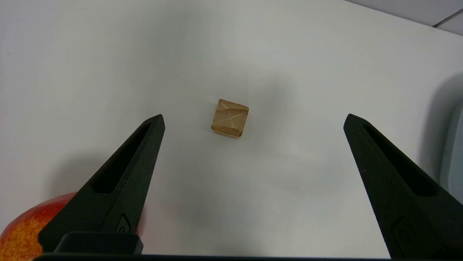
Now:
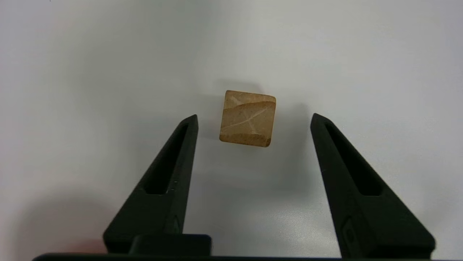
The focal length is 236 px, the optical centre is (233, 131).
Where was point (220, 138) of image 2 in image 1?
[211, 127]
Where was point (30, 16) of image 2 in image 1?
[93, 30]
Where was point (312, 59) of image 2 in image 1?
[278, 89]
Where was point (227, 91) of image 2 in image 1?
[220, 99]
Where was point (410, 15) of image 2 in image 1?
[342, 71]
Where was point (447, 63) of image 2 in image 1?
[361, 105]
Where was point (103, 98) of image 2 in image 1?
[133, 93]
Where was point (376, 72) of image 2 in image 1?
[317, 103]
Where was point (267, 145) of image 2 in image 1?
[240, 135]
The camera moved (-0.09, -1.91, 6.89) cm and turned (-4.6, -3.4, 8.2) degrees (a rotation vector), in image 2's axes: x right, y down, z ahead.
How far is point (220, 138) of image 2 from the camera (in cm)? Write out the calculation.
Match in image 1: (211, 127)
Lens distortion: small
Without the rotation = (211, 127) rotated by (4.6, 3.4, -8.2) degrees = (223, 110)
Parallax in y = 110 − 138 = -28 px
Pixels from centre = 110 − 131 = -21 px
Depth = (focal length × move down − pixels from centre × move ahead) ÷ parallax = (236 × (-1.91) − (-21) × 6.89) ÷ (-28) = (-450.76 − (-144.69)) ÷ (-28) = -306.07 ÷ (-28) = 10.9 cm
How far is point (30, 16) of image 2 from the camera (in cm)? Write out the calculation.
Match in image 1: (93, 30)
Lens distortion: small
Without the rotation = (93, 30) rotated by (4.6, 3.4, -8.2) degrees = (93, 31)
Parallax in x = 93 − 30 = 63 px
Pixels from centre = 93 − 233 = -140 px
Depth = (focal length × move right − pixels from centre × move ahead) ÷ parallax = (236 × (-0.09) − (-140) × 6.89) ÷ 63 = (-21.24 − (-964.6)) ÷ 63 = 943.36 ÷ 63 = 15.0 cm
